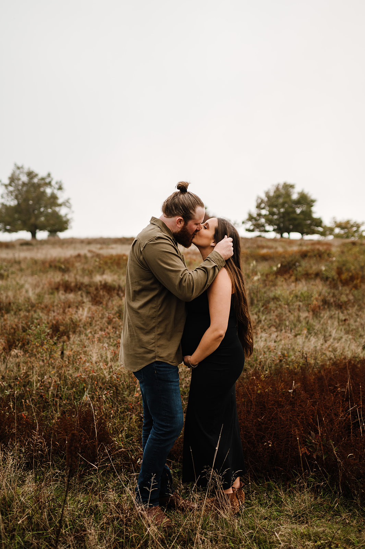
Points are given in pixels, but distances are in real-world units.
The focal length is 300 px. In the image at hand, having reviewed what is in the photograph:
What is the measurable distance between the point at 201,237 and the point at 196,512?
2083 millimetres

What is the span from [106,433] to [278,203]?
43.1 metres

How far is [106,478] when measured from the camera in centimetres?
268

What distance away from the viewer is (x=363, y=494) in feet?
7.98

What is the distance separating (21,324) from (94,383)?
2616 mm

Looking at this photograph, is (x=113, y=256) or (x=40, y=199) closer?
(x=113, y=256)

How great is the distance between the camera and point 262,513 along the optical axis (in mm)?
2314

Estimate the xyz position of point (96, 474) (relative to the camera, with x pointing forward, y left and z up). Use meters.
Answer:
(2.70, 0.77, -1.81)

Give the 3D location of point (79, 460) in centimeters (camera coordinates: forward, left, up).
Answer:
(282, 97, -176)

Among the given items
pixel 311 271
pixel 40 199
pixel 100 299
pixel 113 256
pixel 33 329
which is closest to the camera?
pixel 33 329

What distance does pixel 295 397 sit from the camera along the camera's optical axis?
10.7ft

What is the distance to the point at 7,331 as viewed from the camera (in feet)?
17.4

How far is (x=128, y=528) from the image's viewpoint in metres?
2.09

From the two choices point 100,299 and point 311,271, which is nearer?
point 100,299

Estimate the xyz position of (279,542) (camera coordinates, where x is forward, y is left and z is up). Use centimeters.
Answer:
(204, -66, -183)

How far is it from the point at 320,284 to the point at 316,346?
153 inches

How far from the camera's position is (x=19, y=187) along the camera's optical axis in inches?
1455

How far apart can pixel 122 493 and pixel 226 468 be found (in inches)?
35.8

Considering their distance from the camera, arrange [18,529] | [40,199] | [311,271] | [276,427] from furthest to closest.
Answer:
[40,199] > [311,271] > [276,427] > [18,529]

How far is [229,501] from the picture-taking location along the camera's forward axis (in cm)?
234

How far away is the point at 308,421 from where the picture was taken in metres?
2.96

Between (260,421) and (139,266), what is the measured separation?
79.1 inches

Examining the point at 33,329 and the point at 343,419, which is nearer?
the point at 343,419
